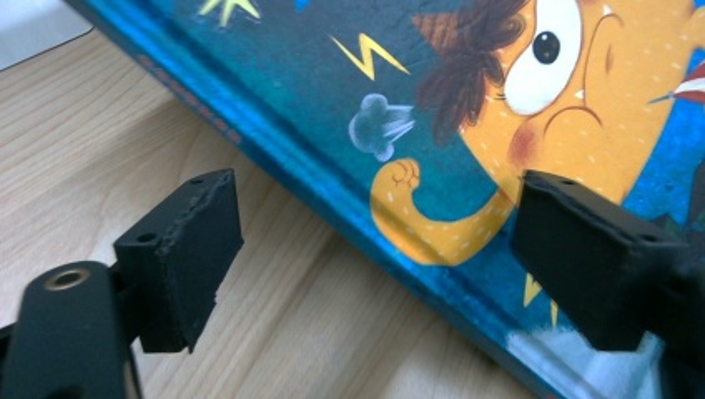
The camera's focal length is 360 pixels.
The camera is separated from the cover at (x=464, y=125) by 9.8 cm.
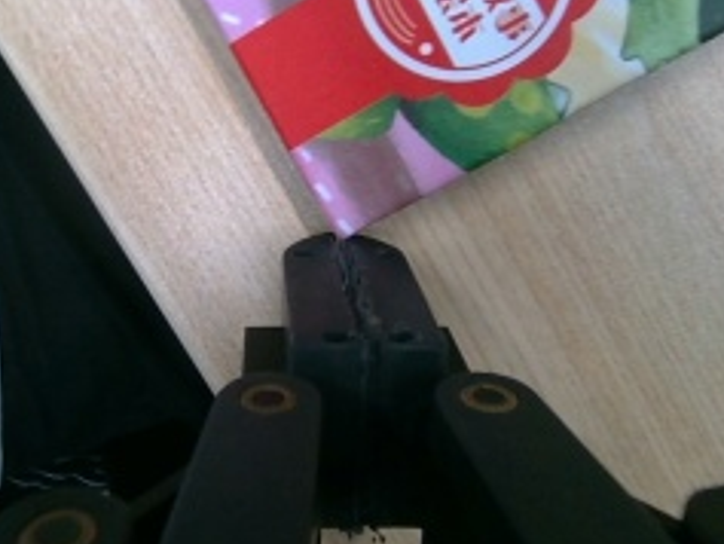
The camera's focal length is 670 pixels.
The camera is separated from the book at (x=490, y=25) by 8.9 cm.
